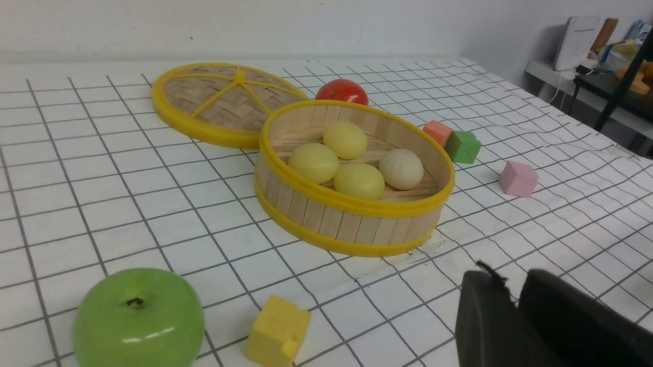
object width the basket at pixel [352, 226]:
0.20m
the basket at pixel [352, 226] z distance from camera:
0.44m
